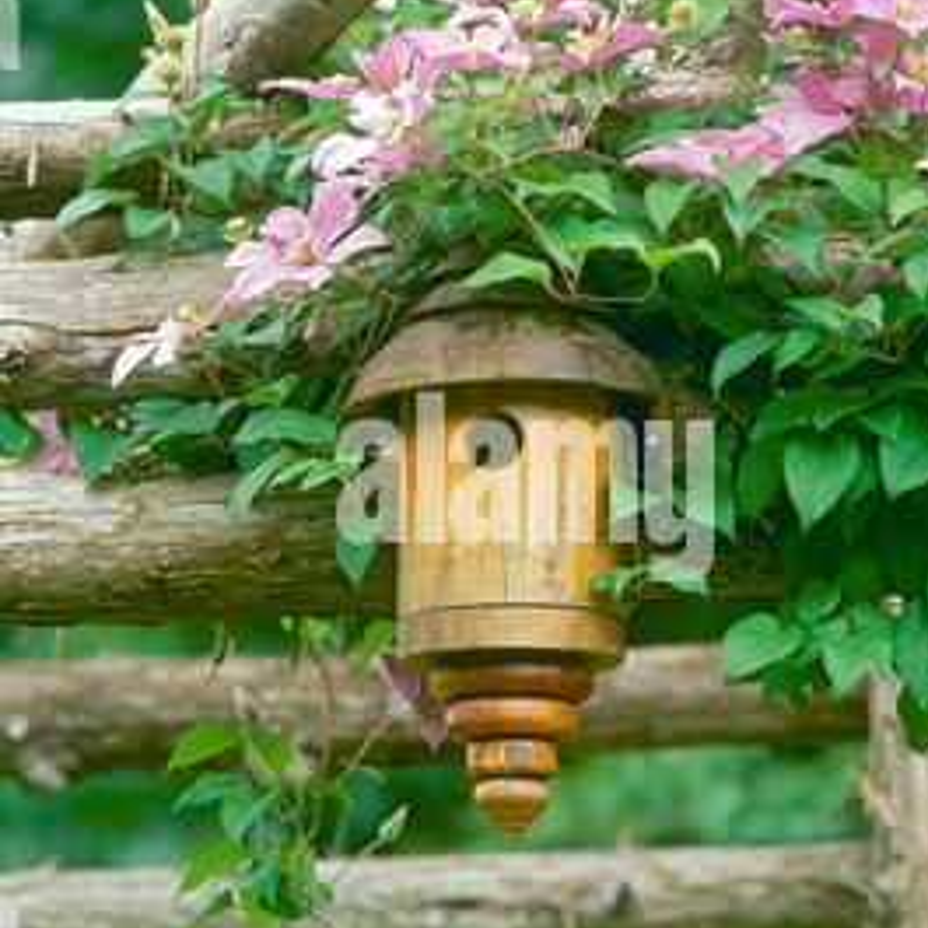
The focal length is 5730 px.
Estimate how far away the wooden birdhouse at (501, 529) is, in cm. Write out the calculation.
Edges: (565, 314), (494, 825)
Real size ≈ 32.6 cm
Apparent size = sqrt((565 - 494)^2 + (825 - 314)^2) = 516 px
Distance = focal length * real size / apparent size = 5730 * 32.6 / 516 = 362.0 cm
